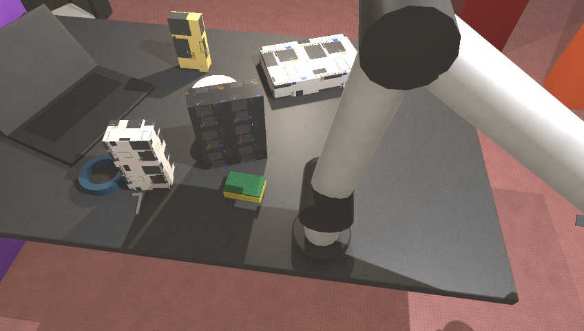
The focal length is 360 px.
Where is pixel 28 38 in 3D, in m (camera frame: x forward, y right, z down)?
(1.005, -0.726, -0.350)

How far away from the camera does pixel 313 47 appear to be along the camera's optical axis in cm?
114.8

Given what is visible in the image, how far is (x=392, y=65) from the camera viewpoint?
376mm

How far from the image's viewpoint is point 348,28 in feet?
8.086

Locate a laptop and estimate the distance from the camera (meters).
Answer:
(58,89), 1.059 meters

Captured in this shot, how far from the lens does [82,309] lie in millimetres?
1320

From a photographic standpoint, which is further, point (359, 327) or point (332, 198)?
point (359, 327)

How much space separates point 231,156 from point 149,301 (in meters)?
0.779

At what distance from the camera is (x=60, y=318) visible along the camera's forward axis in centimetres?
130.0

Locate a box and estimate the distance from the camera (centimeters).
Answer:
[140, 154], 77.0 centimeters

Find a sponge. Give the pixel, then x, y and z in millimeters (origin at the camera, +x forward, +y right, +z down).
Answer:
(244,187), at (848, -110, 50)

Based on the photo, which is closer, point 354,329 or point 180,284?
point 354,329

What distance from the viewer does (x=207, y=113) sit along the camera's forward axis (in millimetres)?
774

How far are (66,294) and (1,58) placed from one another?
0.857 m

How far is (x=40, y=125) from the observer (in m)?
0.985

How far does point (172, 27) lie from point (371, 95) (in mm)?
808

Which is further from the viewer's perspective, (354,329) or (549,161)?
(354,329)

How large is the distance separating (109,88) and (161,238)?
543mm

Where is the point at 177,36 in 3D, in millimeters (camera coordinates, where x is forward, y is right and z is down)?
(1060, -333, -375)

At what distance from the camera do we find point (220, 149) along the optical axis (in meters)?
0.870
